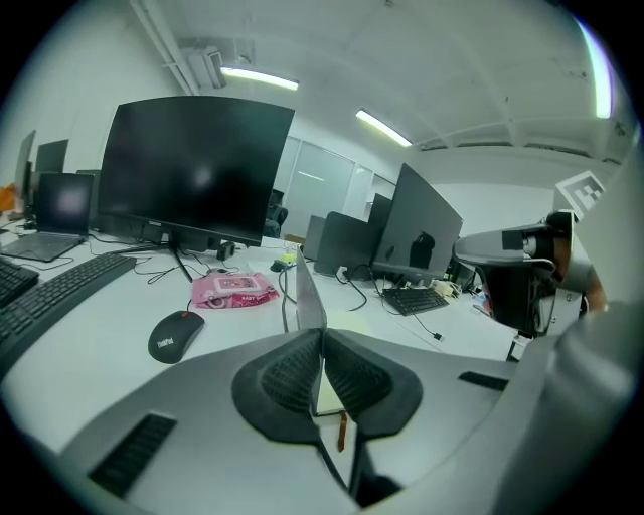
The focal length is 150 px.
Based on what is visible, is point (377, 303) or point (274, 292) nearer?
point (274, 292)

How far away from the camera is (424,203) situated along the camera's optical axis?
528mm

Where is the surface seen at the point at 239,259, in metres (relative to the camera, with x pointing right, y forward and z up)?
(-0.315, 0.556, -0.020)

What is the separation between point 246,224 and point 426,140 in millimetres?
4277

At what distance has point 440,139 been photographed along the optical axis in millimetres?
2658

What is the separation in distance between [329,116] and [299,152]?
44.26 inches

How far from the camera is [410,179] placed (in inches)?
18.25

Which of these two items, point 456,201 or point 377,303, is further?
point 456,201

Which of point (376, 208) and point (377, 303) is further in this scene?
point (376, 208)

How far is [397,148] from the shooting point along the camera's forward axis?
11.076ft

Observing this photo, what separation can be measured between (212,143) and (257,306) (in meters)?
0.411

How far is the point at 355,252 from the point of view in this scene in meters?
0.634

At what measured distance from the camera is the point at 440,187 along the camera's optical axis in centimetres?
295.7

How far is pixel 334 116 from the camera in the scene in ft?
8.770

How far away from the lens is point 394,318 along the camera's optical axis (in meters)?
0.423

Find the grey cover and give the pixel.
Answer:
(305,292)

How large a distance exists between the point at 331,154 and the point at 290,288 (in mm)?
3396

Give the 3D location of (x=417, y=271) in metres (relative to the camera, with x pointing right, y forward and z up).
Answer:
(0.444, 0.637, -0.079)
